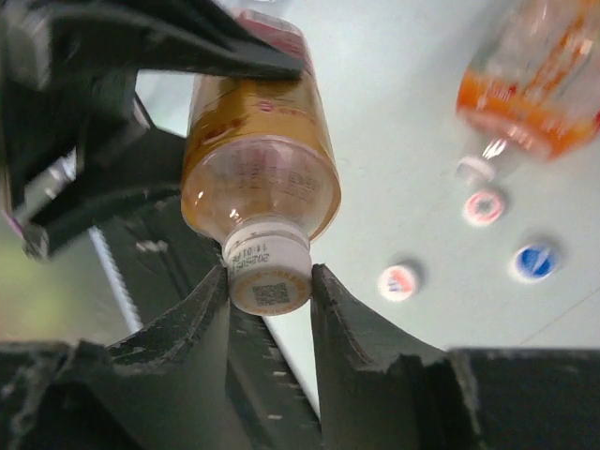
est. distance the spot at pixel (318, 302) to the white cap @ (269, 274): 0.019 meters
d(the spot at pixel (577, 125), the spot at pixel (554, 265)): 0.109 meters
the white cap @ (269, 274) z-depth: 0.127 meters
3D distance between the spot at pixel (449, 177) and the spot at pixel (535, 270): 0.106 meters
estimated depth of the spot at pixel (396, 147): 0.400 meters
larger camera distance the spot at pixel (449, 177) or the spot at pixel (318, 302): the spot at pixel (449, 177)
